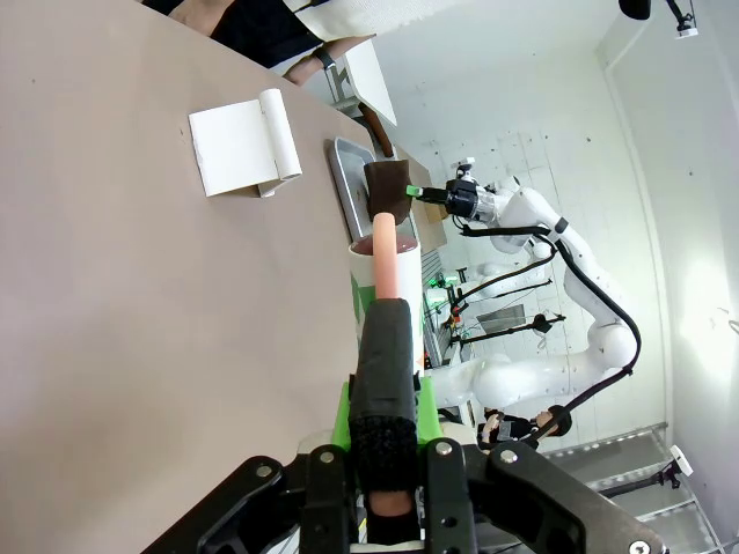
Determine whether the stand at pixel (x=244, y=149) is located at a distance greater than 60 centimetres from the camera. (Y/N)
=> N.
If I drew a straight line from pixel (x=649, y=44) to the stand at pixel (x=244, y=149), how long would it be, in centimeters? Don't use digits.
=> Three hundred forty-seven centimetres.
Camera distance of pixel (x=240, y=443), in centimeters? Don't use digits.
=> Thirty-nine centimetres.
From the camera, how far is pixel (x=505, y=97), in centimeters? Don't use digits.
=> Three hundred eighty-eight centimetres.
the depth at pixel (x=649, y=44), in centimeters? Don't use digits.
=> Two hundred forty centimetres.
